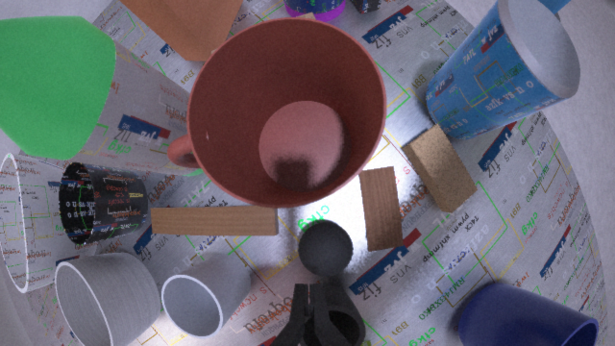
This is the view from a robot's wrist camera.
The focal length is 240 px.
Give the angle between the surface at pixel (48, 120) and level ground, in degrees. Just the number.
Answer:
65
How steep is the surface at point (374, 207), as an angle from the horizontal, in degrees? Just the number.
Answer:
0
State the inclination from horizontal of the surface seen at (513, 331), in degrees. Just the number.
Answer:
89
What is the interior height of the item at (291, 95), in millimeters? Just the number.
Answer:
99
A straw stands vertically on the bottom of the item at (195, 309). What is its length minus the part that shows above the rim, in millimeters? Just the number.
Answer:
58
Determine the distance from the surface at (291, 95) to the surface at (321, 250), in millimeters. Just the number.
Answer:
117
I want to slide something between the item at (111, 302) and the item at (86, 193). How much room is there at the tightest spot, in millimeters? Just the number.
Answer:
16
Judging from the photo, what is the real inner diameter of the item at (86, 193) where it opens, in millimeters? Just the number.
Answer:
71
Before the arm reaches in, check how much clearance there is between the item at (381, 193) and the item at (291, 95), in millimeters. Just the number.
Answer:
9
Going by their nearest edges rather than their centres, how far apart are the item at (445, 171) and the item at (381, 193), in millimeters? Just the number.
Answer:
15
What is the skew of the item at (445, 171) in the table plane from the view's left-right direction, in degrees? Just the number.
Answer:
56
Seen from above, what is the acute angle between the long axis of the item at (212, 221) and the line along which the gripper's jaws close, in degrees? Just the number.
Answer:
3
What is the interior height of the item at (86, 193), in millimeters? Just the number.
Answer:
66
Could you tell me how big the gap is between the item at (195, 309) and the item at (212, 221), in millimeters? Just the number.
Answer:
18
